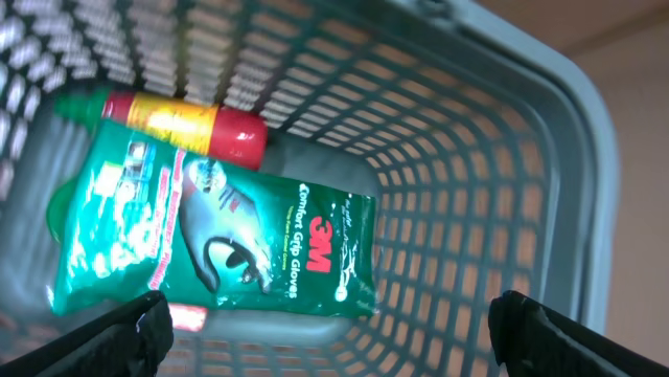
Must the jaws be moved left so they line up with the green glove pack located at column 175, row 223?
yep

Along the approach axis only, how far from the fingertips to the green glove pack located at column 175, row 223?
Approx. 188 millimetres.

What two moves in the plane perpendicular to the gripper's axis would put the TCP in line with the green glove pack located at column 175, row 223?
144 millimetres left; 90 millimetres down.

